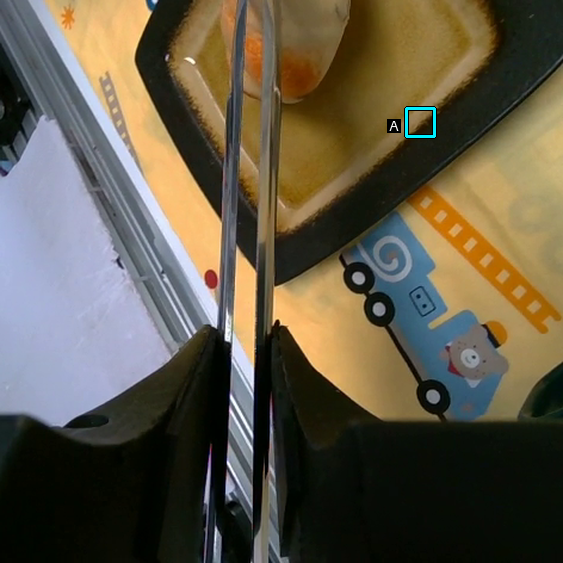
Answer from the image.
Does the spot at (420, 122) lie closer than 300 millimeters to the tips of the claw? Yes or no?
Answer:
yes
